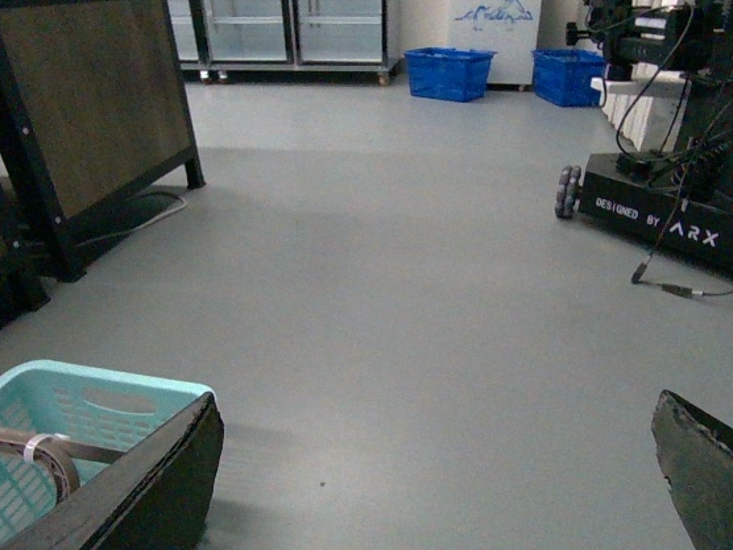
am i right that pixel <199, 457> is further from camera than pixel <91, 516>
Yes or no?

yes

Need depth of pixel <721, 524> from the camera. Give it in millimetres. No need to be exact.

78

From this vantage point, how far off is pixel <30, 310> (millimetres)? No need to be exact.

1181

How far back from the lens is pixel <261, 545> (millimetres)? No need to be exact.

673

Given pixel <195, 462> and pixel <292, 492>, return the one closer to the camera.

pixel <195, 462>

